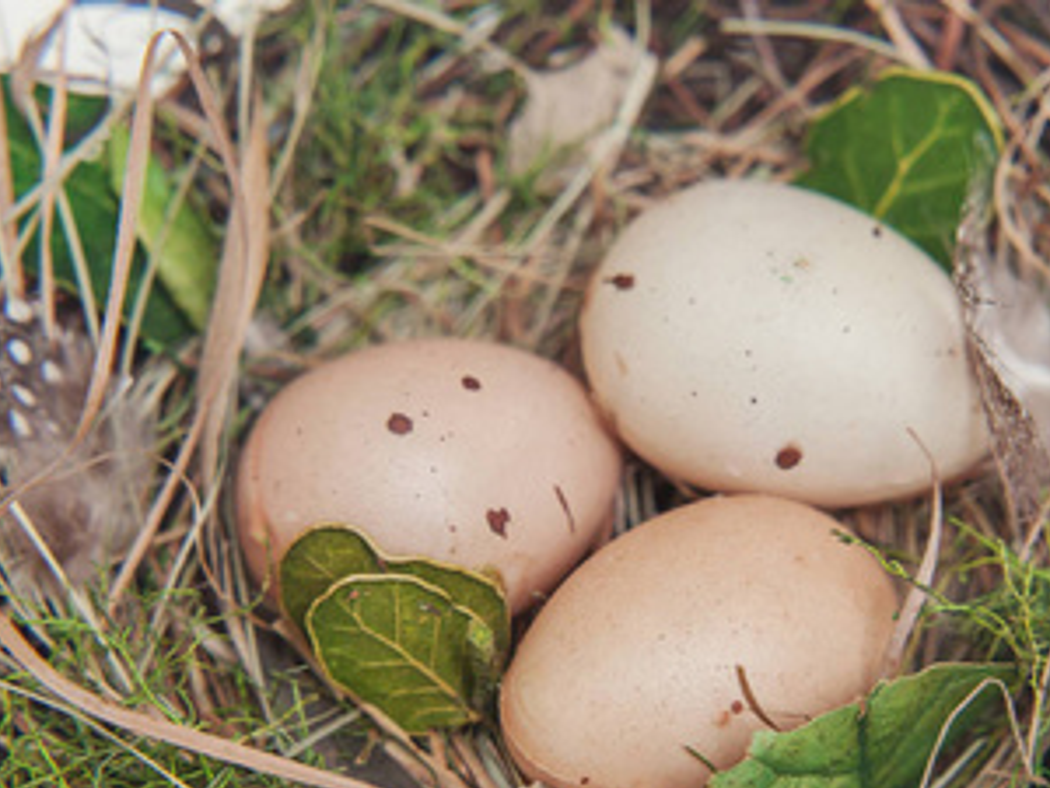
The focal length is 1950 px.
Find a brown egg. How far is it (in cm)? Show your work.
Position in the image: (691, 649)
Edge pixels: (512, 751), (869, 555)
Span in pixels = sqrt((869 - 512)^2 + (751 - 555)^2) = 407 px
Physical span ≈ 5.0 cm
Depth = focal length * physical span / span in pixels = 1950 * 5.0 / 407 = 24.0 cm
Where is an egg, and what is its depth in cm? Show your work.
Position in the image: (782, 348)
Edge pixels: (593, 281), (985, 425)
Span in pixels = sqrt((985 - 593)^2 + (425 - 281)^2) = 418 px
Physical span ≈ 5.3 cm
Depth = focal length * physical span / span in pixels = 1950 * 5.3 / 418 = 24.7 cm
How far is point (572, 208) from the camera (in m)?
0.291
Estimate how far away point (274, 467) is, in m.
0.248
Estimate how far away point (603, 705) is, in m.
0.235
